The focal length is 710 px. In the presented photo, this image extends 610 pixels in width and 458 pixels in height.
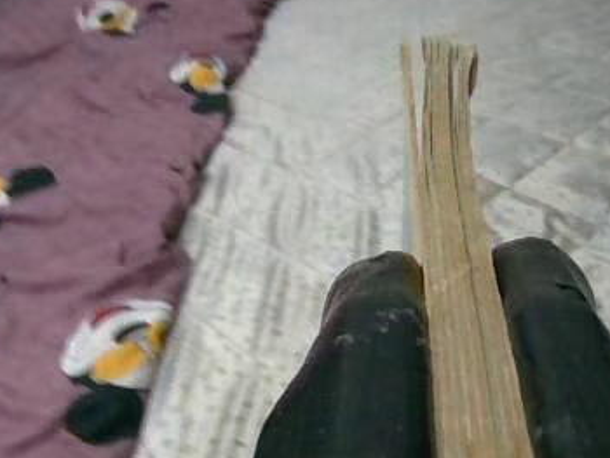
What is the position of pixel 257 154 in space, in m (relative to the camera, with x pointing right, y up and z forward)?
(-0.052, 0.082, 0.800)

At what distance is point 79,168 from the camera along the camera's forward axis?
813mm

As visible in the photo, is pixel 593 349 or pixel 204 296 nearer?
pixel 593 349

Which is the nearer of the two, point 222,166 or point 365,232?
point 365,232

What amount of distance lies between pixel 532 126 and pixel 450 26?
308mm

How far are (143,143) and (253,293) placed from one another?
11.76 inches

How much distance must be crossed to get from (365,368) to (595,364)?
22 mm

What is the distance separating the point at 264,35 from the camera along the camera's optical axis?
108.5 centimetres

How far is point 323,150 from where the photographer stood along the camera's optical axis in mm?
778

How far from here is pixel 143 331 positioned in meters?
0.574

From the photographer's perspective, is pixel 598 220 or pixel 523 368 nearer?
pixel 523 368

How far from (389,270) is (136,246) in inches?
23.47

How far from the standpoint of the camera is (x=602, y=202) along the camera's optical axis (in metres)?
0.605

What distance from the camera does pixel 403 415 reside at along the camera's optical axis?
0.208 ft

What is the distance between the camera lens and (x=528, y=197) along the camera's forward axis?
0.635m

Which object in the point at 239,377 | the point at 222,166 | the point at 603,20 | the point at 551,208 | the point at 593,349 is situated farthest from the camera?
the point at 603,20

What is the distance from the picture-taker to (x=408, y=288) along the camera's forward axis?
0.266ft

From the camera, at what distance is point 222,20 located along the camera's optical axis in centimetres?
107.6

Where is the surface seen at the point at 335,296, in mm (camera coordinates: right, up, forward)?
(4, -8, 87)

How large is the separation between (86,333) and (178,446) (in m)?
0.135

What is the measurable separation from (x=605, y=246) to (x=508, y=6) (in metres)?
0.569

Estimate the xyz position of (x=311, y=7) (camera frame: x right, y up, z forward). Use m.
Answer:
(0.011, 0.353, 1.149)

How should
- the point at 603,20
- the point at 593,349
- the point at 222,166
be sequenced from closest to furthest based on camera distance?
1. the point at 593,349
2. the point at 222,166
3. the point at 603,20
